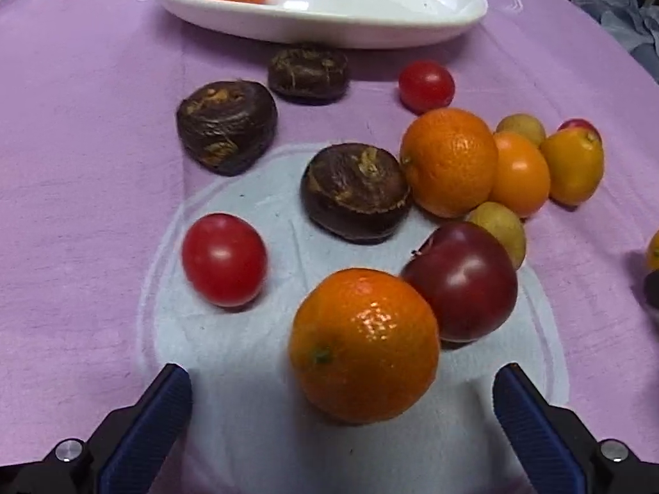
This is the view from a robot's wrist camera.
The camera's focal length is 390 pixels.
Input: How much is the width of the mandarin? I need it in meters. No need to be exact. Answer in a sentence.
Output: To fit around the mandarin, the fingers should spread 0.04 metres.
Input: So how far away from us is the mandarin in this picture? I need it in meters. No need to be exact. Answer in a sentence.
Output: The image puts the mandarin at a depth of 0.09 metres.
